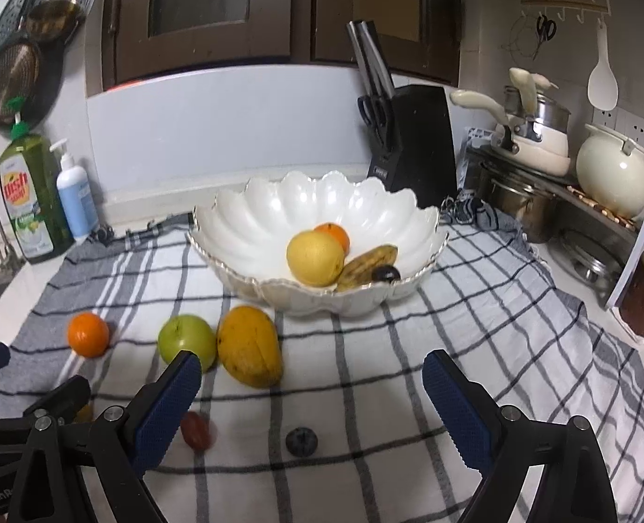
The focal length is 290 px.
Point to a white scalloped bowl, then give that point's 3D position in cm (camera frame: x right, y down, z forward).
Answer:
(260, 225), at (-8.5, -5.0, 39.4)

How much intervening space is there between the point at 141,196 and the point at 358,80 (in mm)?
442

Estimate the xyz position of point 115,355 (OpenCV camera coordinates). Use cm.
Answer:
(-19.3, 8.7, 20.9)

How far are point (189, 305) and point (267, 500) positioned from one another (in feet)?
0.683

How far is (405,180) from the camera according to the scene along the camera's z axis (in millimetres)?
441

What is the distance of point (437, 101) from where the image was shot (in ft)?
1.240

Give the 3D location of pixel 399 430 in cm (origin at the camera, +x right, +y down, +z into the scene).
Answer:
(5.7, 12.1, 17.6)

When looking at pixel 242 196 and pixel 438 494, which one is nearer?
pixel 438 494

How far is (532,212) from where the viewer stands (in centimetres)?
40.9

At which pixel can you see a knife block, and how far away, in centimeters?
(419, 136), 40.3 centimeters

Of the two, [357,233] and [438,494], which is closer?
[438,494]

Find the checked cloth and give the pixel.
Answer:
(470, 323)

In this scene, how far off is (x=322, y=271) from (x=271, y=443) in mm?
160

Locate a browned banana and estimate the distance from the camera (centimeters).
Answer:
(367, 267), 29.2 centimeters

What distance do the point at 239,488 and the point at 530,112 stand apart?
2.001ft

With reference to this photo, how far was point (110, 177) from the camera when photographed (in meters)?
0.404

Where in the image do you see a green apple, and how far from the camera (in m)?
(187, 342), 0.190 m

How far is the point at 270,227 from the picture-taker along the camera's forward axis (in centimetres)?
39.9

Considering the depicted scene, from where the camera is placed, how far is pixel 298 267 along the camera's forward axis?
27.7cm

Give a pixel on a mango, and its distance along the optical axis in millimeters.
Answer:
[250, 345], 202 millimeters

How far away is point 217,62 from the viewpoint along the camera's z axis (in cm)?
38.8

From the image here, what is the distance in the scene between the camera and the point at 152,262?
337mm

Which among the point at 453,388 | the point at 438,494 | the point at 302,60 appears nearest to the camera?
the point at 453,388
